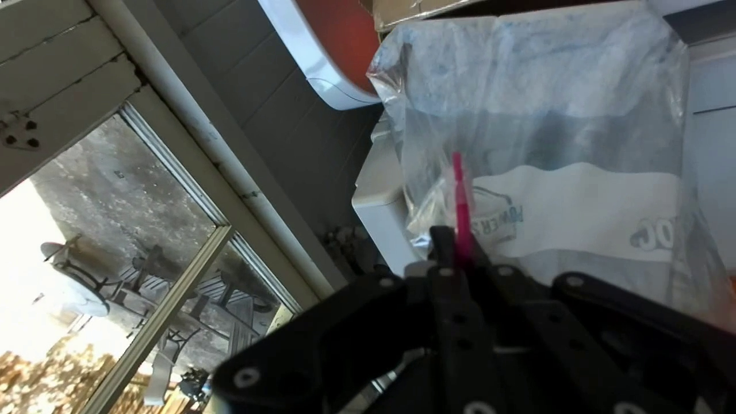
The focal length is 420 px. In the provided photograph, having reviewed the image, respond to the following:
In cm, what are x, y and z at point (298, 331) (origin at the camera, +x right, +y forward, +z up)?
(-1.7, 9.8, -2.9)

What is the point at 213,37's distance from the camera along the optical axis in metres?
0.693

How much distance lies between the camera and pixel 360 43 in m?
0.533

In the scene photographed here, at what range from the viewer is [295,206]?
827 millimetres

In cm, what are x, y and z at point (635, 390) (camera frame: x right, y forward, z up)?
(4.6, 7.3, -3.2)

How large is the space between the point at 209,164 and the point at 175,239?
13.1 cm

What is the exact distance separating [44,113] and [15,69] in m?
0.049

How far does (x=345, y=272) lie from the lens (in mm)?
888

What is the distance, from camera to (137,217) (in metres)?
0.646

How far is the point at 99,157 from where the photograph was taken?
0.596 metres

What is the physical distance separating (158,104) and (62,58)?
0.122 meters

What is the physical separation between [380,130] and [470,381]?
70.6 cm

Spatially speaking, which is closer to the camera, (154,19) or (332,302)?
(332,302)

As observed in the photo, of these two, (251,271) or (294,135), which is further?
(294,135)

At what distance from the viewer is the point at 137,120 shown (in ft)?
1.881

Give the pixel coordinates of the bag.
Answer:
[535, 126]

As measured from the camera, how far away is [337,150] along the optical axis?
3.186 ft

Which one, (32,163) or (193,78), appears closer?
(32,163)
